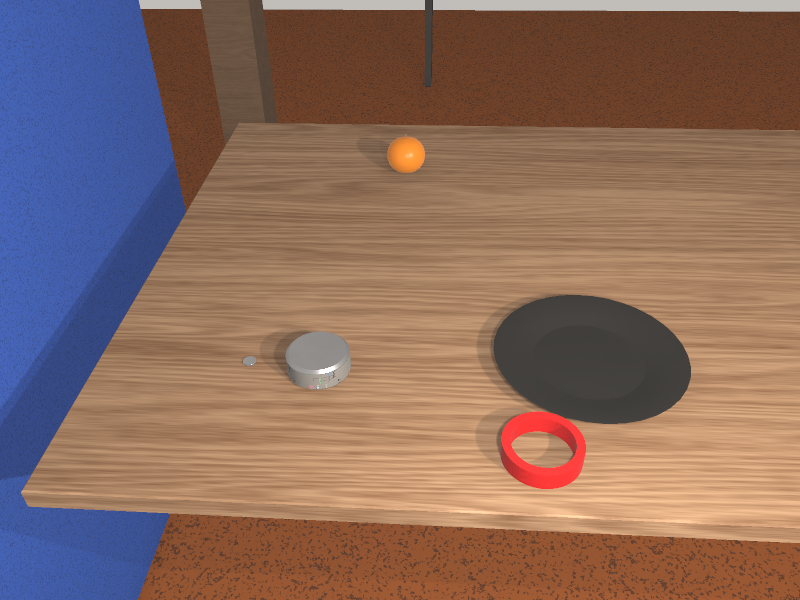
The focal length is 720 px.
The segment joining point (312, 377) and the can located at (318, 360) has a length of 2.5 cm.
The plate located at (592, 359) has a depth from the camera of 97.5 cm.
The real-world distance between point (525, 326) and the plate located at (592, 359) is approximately 10.4 cm.
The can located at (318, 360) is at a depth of 93.6 cm.
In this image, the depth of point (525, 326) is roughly 102.1 cm.
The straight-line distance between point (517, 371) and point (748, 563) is 104.5 cm.
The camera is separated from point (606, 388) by 93.1 cm.
